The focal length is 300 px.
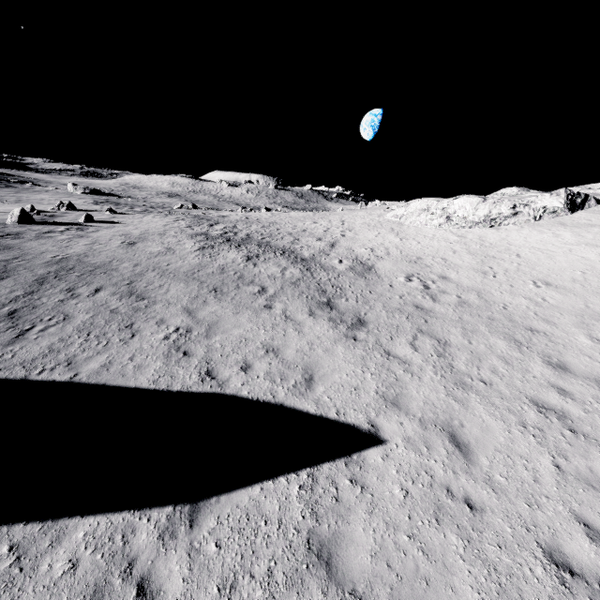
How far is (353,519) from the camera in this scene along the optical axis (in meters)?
5.50

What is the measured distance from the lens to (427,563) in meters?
4.95

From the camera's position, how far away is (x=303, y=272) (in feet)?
55.3

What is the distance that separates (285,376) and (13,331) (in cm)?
895

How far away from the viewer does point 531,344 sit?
34.8 ft

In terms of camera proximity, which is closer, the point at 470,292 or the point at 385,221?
the point at 470,292

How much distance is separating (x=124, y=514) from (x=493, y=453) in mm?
7735

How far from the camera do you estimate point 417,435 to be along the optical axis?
23.8 ft

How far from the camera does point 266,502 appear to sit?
572 centimetres

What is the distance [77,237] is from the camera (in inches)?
763

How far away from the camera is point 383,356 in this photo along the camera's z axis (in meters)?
10.0

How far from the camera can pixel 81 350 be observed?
924cm

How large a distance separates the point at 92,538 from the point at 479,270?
18.6 meters

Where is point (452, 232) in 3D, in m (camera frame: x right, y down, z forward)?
(12.28, -5.48, 24.19)

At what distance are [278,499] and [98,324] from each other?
8.69 meters

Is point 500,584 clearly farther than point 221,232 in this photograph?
No

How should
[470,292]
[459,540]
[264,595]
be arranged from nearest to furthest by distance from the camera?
1. [264,595]
2. [459,540]
3. [470,292]

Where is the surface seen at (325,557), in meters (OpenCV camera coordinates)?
(0.43, 4.25, 4.95)

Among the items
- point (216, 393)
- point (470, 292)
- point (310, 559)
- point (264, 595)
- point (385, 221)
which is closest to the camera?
point (264, 595)

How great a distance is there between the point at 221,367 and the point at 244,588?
5.33 meters

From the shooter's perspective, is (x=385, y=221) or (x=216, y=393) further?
(x=385, y=221)

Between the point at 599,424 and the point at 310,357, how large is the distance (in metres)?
7.69

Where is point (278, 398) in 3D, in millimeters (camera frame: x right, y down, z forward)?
(-574, 2692, 8164)
